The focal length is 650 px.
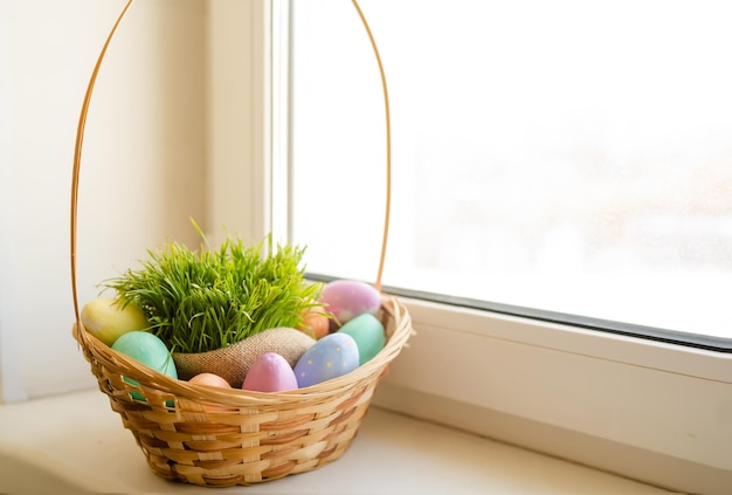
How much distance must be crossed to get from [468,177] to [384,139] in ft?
0.49

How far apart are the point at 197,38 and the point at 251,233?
0.93 feet

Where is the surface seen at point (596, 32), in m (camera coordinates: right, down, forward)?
(0.22, -0.21, 0.62)

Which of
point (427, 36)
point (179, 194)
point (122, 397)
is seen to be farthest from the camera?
point (179, 194)

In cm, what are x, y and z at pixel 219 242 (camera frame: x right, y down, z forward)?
(-21, -1, 93)

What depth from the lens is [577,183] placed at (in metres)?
0.65

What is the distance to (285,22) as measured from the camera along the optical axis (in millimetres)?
875

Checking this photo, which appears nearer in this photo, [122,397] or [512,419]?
[122,397]

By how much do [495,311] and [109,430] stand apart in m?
0.44

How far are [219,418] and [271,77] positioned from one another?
509 mm

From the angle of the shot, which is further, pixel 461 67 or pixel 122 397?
pixel 461 67

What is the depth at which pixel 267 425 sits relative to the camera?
52cm

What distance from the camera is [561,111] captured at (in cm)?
65

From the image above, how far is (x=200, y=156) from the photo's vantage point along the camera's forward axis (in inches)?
36.2

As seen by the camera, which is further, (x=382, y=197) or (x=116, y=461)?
(x=382, y=197)

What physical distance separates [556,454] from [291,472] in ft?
0.89

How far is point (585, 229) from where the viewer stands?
0.65 m

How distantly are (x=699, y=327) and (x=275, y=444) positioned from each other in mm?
392

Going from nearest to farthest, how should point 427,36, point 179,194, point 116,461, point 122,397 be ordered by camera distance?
point 122,397 → point 116,461 → point 427,36 → point 179,194

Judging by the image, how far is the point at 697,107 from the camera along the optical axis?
0.57 m

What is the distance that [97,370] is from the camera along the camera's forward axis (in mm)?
536

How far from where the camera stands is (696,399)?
1.82 feet

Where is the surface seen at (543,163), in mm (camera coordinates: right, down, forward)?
(184, -88, 670)
